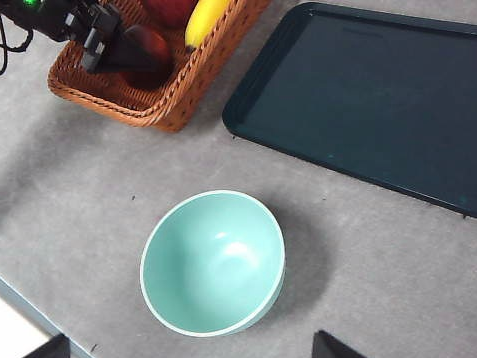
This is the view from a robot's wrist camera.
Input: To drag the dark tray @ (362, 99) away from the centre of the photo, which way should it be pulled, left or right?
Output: right
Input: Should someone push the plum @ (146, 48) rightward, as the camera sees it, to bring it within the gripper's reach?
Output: yes
